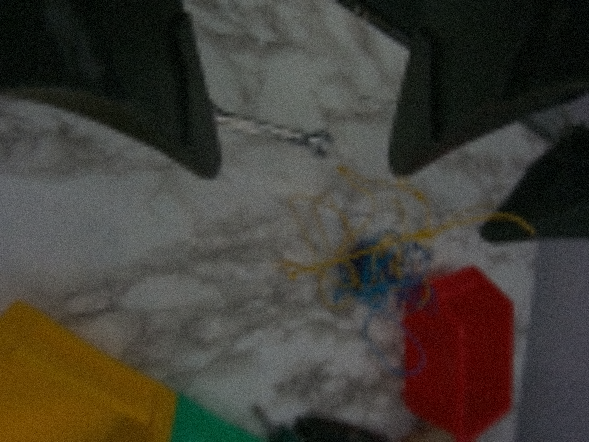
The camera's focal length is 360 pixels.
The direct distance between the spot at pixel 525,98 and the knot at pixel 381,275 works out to 291 mm.
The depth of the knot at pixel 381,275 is 346 mm.
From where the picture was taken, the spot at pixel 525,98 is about 69 mm away.
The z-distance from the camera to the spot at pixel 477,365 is 473 mm.
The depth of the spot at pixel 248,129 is 303 mm.
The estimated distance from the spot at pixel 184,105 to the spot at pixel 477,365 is 513 mm.
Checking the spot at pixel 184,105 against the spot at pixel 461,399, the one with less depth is the spot at pixel 184,105.
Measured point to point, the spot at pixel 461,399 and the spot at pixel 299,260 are 233 mm apart.
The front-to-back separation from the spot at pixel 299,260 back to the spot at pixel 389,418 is 91 mm.
